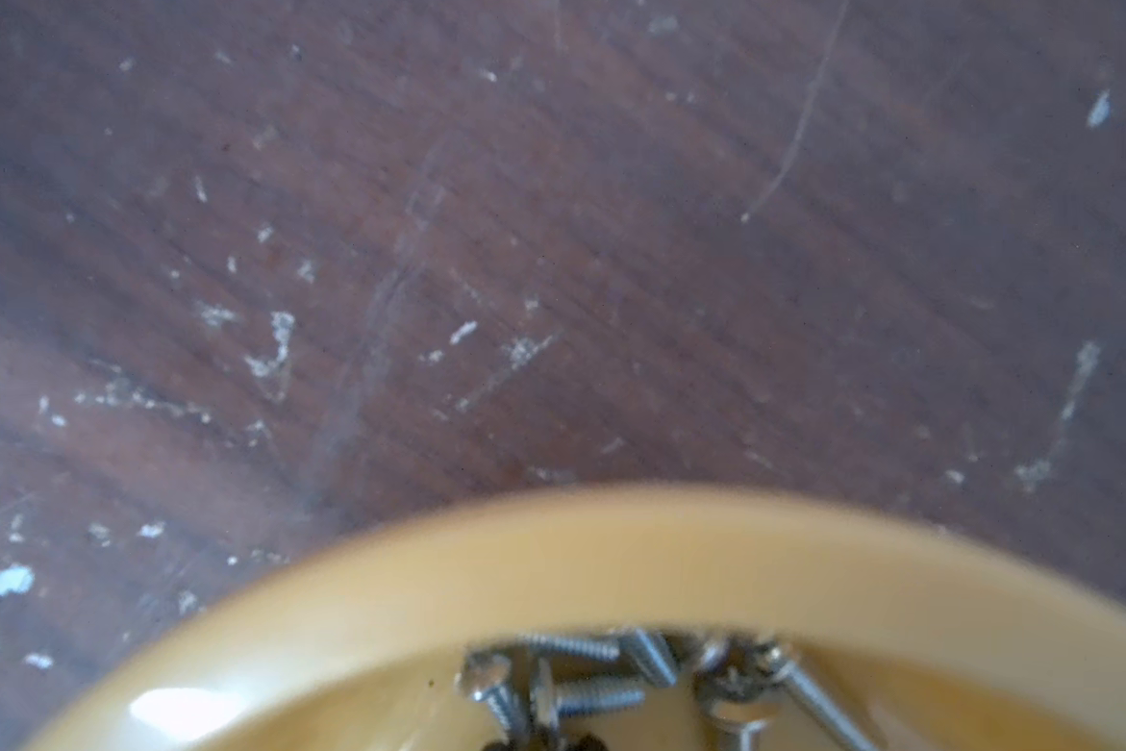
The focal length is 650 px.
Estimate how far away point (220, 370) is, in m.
0.097
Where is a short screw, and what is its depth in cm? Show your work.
Position in the image: (487, 667)
Edge pixels: (466, 657), (528, 720)
Size in pixels = sqrt((528 - 466)**2 + (720 - 657)**2) = 88 px
Actual size ~ 1.3 cm
Depth = focal length * actual size / size in pixels = 650 * 1.3 / 88 = 9.6 cm
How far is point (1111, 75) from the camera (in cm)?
8.9
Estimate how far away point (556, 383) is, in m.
0.095
